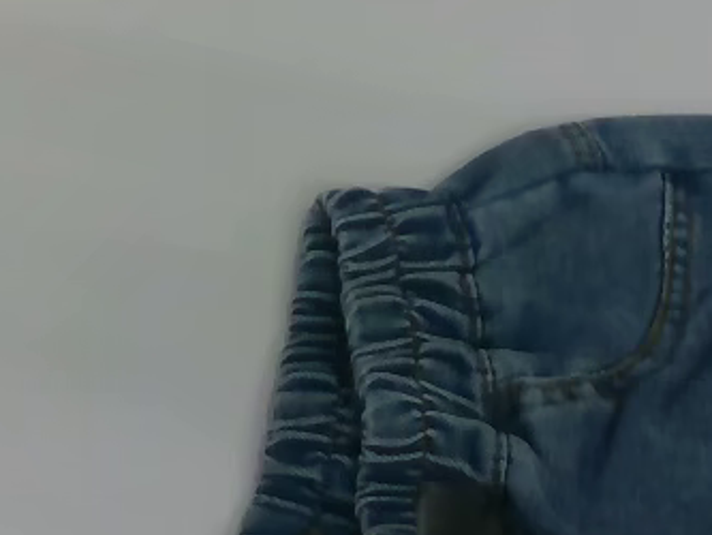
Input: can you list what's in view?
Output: denim garment, pale surface, dark blurry thing at the bottom edge
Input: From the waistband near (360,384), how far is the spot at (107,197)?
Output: Roughly 0.098 m.
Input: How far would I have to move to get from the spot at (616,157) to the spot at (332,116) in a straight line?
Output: 0.094 m or so.
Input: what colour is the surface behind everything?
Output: white or light grey
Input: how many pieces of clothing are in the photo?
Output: just one
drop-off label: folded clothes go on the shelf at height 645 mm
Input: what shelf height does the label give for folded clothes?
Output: 645 mm
